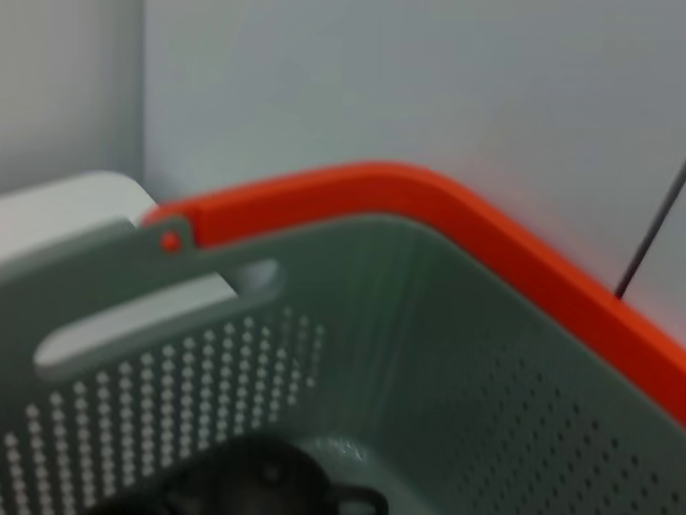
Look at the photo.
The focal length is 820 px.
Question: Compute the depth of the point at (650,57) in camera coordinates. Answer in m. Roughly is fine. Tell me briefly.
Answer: The point at (650,57) lies at roughly 0.30 m from the camera.

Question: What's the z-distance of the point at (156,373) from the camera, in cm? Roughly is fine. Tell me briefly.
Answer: The camera sees the point at (156,373) at a depth of 38 cm.

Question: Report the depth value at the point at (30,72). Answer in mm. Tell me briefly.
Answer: The point at (30,72) has a depth from the camera of 587 mm.

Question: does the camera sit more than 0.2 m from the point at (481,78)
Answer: Yes

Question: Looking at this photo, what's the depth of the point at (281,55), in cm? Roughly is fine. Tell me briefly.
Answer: The point at (281,55) has a depth from the camera of 47 cm.

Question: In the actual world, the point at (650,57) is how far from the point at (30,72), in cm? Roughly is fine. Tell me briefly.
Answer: From the point at (650,57) to the point at (30,72) it is 45 cm.

